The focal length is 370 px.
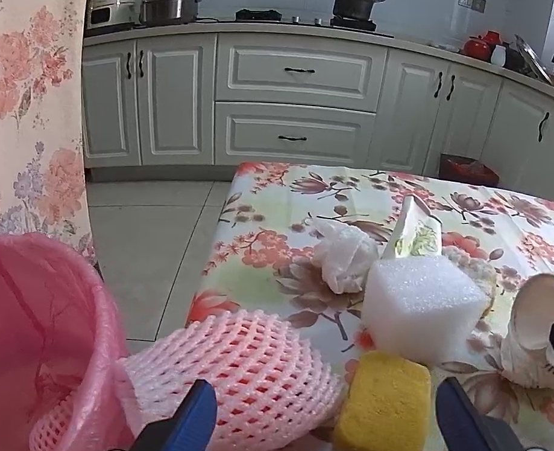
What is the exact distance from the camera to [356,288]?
11.32 inches

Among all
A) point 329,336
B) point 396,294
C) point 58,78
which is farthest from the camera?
point 58,78

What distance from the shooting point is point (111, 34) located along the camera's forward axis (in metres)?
1.442

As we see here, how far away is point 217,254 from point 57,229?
0.349 m

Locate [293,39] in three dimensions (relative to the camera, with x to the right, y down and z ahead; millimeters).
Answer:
(48, -814, 1479)

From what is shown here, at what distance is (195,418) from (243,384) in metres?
0.061

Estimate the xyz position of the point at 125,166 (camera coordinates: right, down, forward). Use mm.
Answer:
(-783, -327, 1807)

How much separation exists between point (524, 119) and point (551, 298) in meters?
1.558

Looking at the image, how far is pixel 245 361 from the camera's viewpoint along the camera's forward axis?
0.163m

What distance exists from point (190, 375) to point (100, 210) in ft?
5.576

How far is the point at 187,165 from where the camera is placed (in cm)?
181.0

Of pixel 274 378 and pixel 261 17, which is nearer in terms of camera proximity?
pixel 274 378

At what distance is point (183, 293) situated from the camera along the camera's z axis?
1.177 m

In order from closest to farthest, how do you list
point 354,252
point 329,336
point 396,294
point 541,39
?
1. point 396,294
2. point 329,336
3. point 354,252
4. point 541,39

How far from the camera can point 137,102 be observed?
163.5 centimetres

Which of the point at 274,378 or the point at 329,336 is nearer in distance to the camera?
the point at 274,378

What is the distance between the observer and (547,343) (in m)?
0.139

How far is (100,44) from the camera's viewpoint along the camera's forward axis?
1.472 metres

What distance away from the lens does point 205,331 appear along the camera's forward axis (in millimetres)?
183

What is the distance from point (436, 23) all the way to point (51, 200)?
7.001 feet

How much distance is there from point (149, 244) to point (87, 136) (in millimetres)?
795

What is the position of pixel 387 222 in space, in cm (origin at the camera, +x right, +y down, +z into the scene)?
(12.3, -0.5, 40.6)

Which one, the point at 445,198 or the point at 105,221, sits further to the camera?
the point at 105,221
